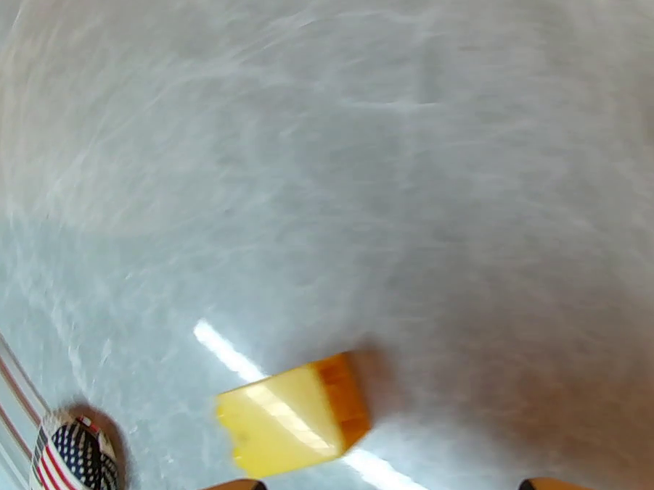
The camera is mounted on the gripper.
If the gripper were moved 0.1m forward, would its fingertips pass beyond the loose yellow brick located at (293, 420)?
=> Yes
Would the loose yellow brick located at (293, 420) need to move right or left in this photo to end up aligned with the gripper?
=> Right
